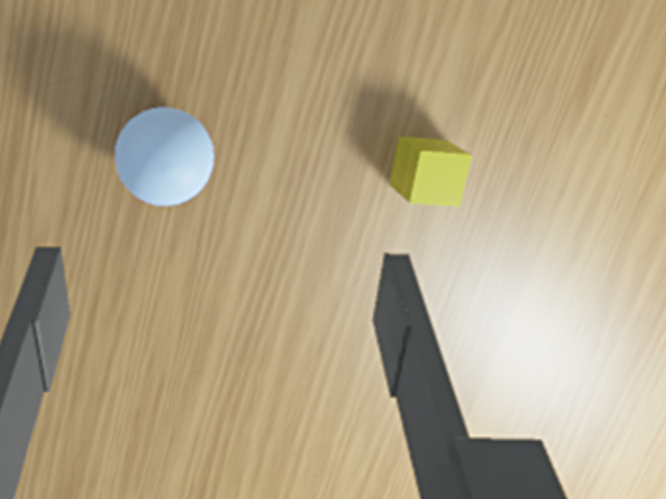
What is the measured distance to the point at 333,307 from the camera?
356 millimetres

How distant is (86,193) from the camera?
0.962ft

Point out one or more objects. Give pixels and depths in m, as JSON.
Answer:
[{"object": "ball", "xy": [164, 156], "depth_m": 0.258}, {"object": "cube", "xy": [430, 171], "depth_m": 0.312}]

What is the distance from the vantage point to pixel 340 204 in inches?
13.12

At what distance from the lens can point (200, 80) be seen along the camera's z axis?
0.288 m

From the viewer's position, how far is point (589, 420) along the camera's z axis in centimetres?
43.9
